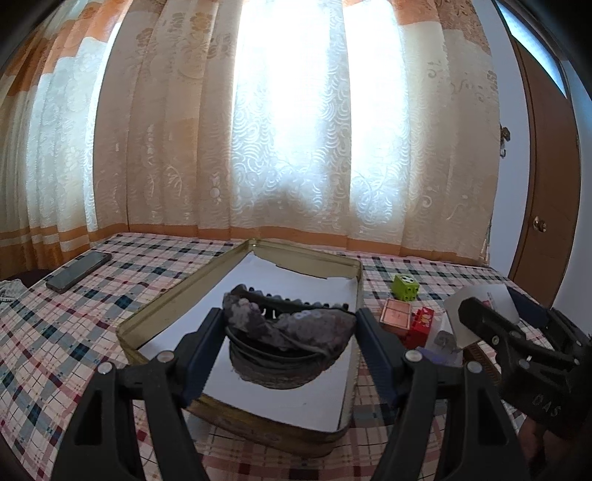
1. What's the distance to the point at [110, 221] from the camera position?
Roughly 0.493 meters.
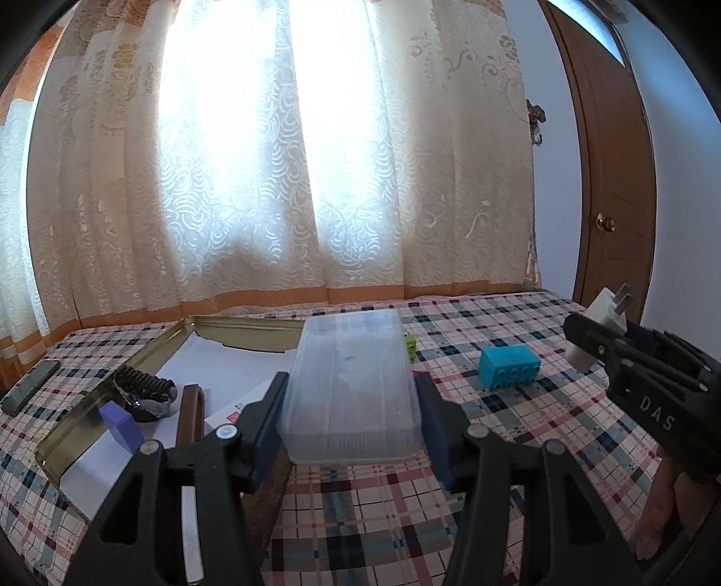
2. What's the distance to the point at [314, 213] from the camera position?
Roughly 0.442 meters.
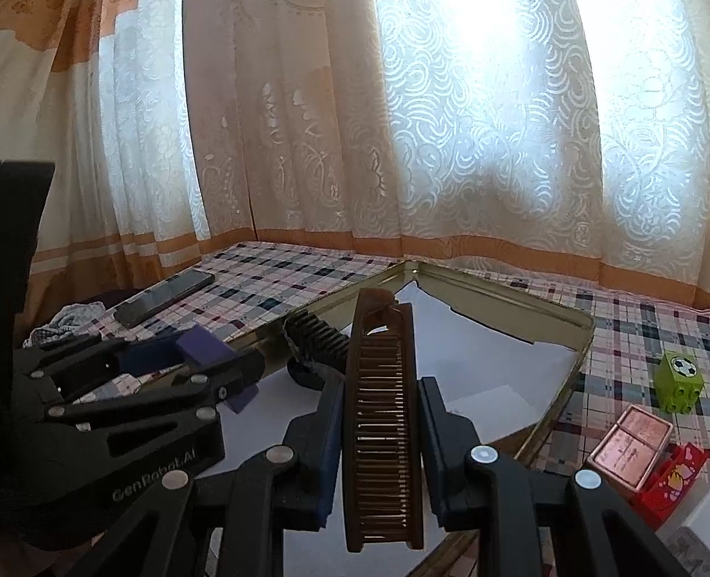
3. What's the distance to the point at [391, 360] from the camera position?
Roughly 0.121 meters.
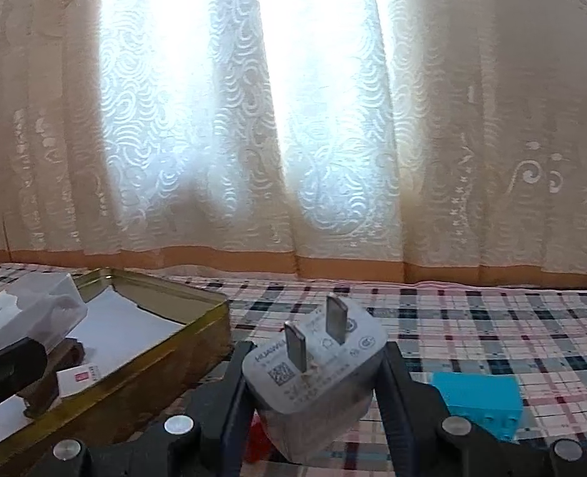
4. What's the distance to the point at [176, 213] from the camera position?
Roughly 0.568 meters.
